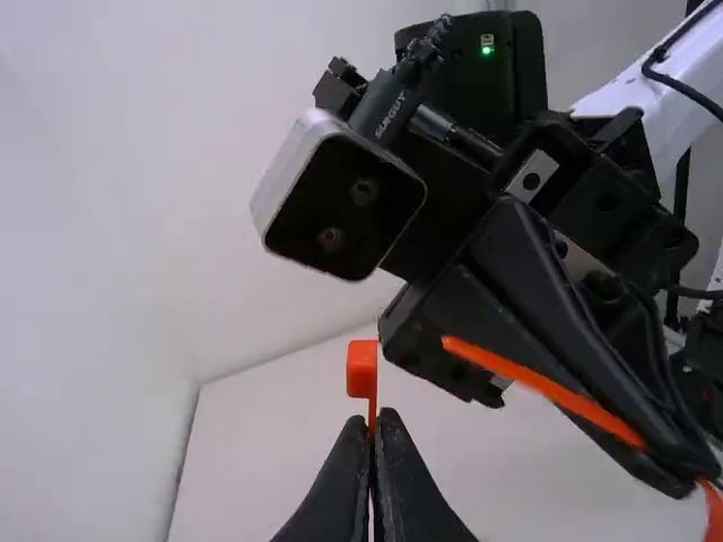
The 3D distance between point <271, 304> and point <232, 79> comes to 436 millimeters.
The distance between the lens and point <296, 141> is 124 millimeters.
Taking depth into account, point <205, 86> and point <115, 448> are 585 millimeters apart.
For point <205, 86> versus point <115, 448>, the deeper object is point <205, 86>.
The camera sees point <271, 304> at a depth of 929 millimeters.
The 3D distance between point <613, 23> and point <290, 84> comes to 618 millimeters.
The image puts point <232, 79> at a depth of 751 millimeters.
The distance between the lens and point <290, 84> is 773 millimeters.
